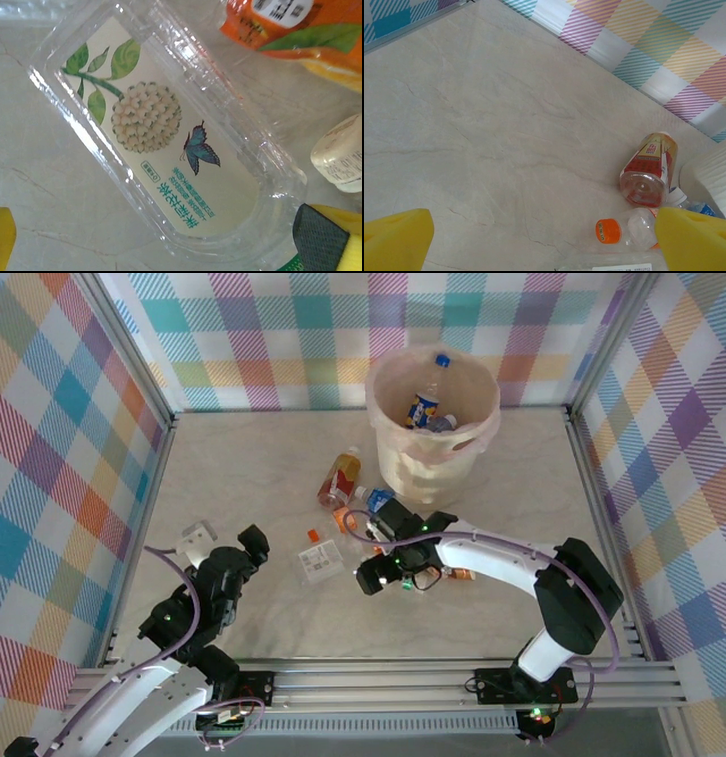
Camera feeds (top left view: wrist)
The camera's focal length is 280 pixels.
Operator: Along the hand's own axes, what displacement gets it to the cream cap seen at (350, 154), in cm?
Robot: 7 cm to the right, 1 cm up and 2 cm forward.
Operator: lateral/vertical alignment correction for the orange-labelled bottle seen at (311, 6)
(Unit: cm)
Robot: 4 cm to the right and 7 cm up.
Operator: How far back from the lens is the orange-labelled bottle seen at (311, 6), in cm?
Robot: 8 cm.
